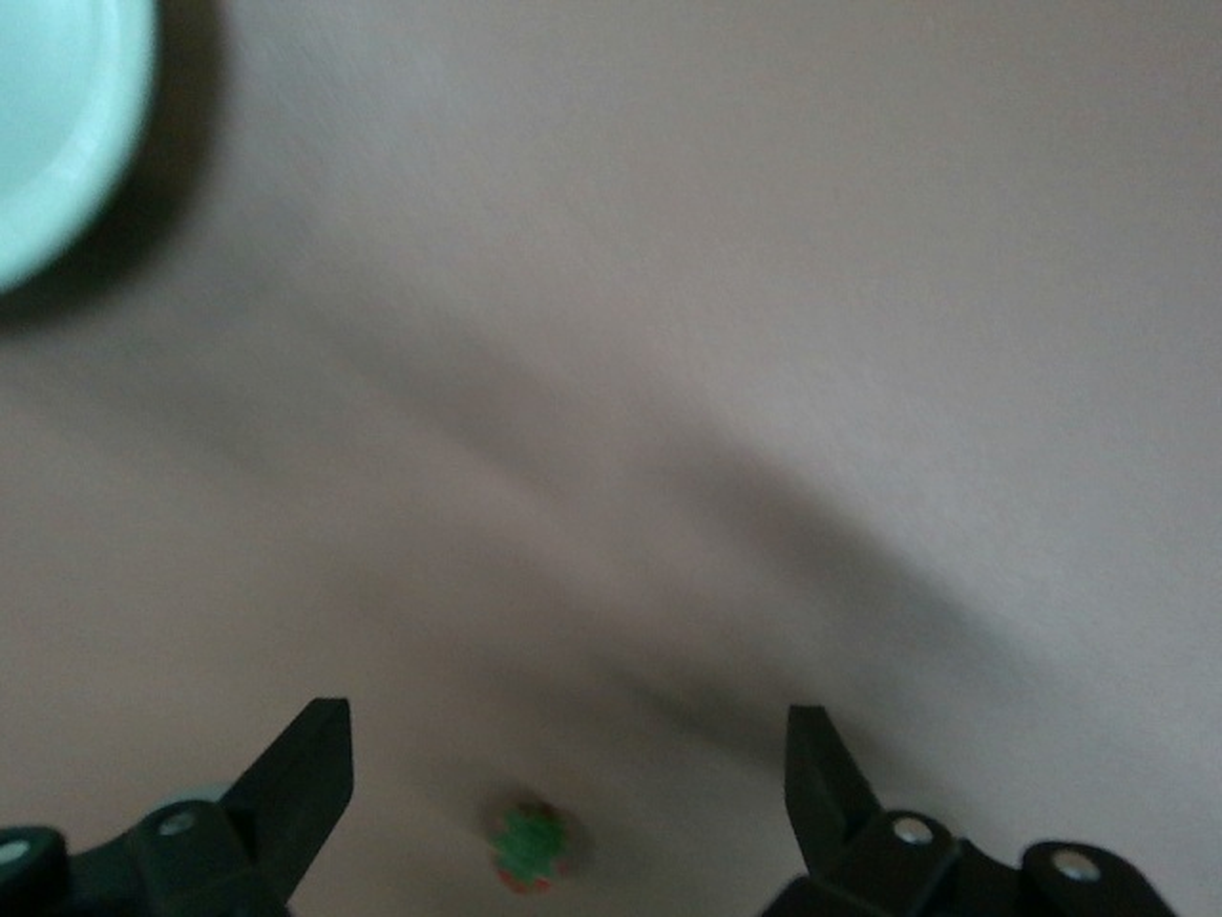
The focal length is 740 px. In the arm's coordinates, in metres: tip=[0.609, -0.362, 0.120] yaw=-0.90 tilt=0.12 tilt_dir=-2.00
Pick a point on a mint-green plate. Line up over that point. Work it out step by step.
Mint-green plate: pixel (79, 58)
Spot straight below the gripper: (572, 567)
Error right in the picture ≈ -0.149 m
Error up in the picture ≈ 0.176 m
Picture right, in the arm's axes = (cos(yaw), sin(yaw)) = (cos(-0.90), sin(-0.90)) = (0.622, -0.783)
Picture up, in the arm's axes = (-sin(yaw), cos(yaw)) = (0.783, 0.622)
Move = error right × picture right + error up × picture up = -0.149 × (0.622, -0.783) + 0.176 × (0.783, 0.622) = (0.045, 0.226) m
New position = tip + move = (0.609, -0.362) + (0.045, 0.226) = (0.654, -0.136) m
Distance to move = √(0.045² + 0.226²) = 0.230 m
Already lined up (within 0.02 m)? 0.230 ≥ 0.02, so no
